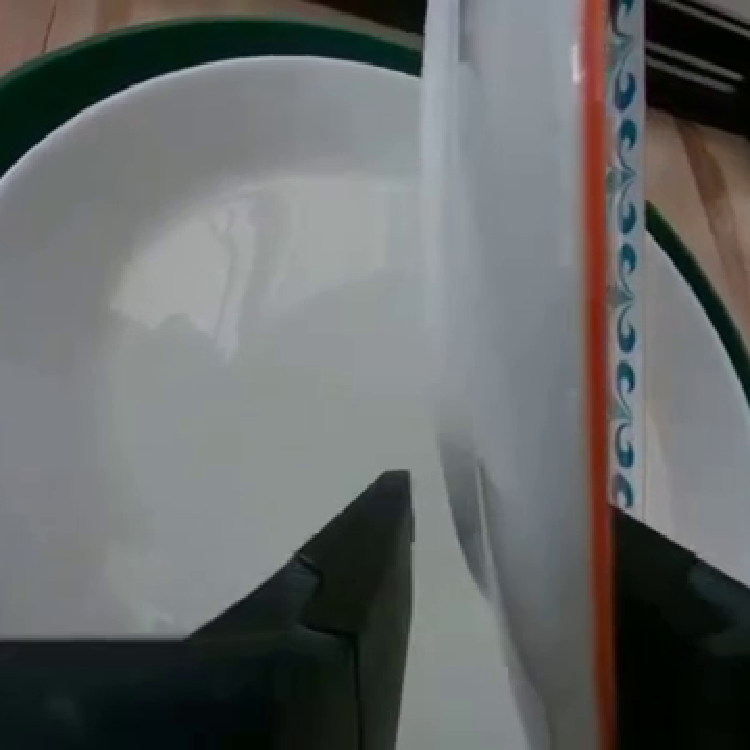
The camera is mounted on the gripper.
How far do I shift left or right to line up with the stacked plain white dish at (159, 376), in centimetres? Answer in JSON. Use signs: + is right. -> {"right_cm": -7}
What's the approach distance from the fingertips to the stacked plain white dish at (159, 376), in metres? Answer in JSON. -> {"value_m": 0.06}
